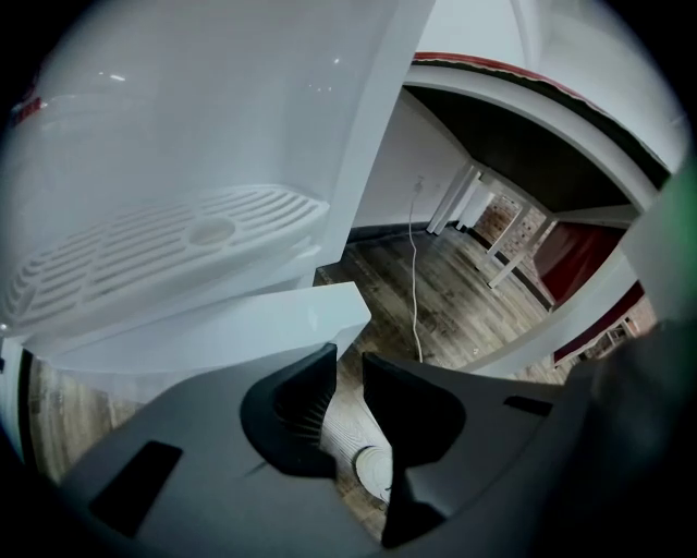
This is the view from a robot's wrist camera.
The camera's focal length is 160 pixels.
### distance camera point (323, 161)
Depth: 8 cm.

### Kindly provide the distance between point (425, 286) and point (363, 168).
Best guess: 83 cm.

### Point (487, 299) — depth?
92 cm, roughly.

